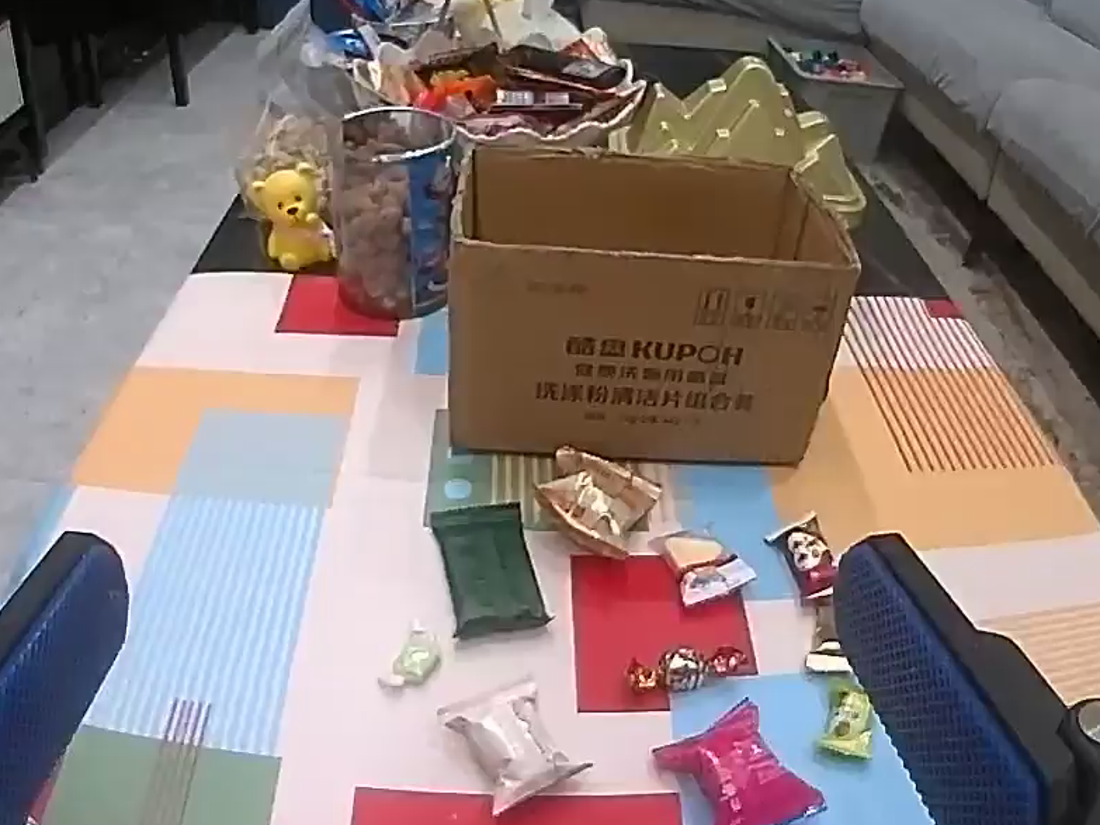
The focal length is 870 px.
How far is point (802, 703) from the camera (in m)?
0.388
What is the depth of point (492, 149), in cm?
58.6
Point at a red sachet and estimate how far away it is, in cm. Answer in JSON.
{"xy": [752, 794], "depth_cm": 32.1}
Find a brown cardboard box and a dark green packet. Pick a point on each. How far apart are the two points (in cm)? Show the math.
Brown cardboard box: pixel (634, 307), depth ~ 47.5 cm
Dark green packet: pixel (486, 554), depth ~ 46.9 cm
Difference across the image ~ 16.1 cm
Depth difference = 47.5 - 46.9 = 0.6 cm
Straight-line distance = sqrt(difference across the image**2 + depth difference**2) = sqrt(16.1**2 + 0.6**2) = 16.1 cm
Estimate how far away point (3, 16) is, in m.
1.628
